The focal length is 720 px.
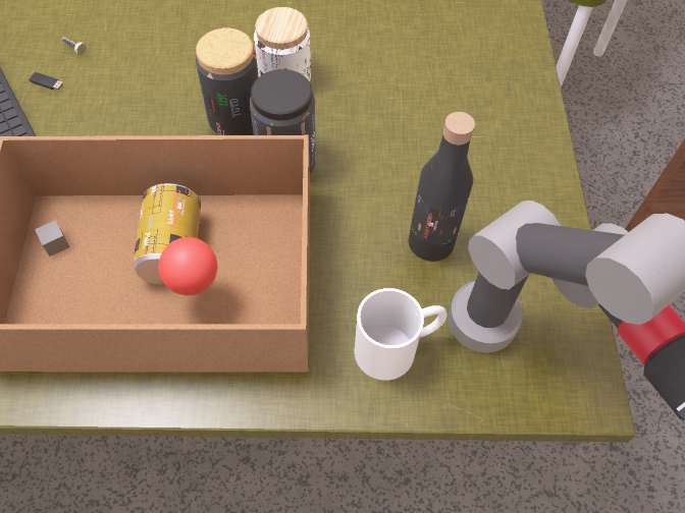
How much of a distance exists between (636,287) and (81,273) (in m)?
0.655

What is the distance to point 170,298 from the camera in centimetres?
88.6

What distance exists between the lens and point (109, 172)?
92.0cm

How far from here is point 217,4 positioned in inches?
45.89

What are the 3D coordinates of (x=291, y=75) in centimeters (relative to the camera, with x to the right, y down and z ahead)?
(-6.4, -22.5, 89.0)

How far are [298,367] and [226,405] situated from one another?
0.093 metres

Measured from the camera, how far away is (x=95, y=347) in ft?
2.545

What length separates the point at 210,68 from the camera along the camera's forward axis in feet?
2.983

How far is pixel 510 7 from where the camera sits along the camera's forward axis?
3.843 feet

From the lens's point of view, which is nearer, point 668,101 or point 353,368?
point 353,368

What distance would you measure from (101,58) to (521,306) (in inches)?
28.85

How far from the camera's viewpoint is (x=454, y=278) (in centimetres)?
91.3

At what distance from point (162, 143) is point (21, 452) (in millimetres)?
895

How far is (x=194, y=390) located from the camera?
0.829 meters

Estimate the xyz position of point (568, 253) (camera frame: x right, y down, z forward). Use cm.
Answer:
(19.6, -0.2, 63.3)

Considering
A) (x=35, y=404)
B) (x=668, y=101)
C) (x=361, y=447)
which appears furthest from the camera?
(x=668, y=101)

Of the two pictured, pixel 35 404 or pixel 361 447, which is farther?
pixel 361 447
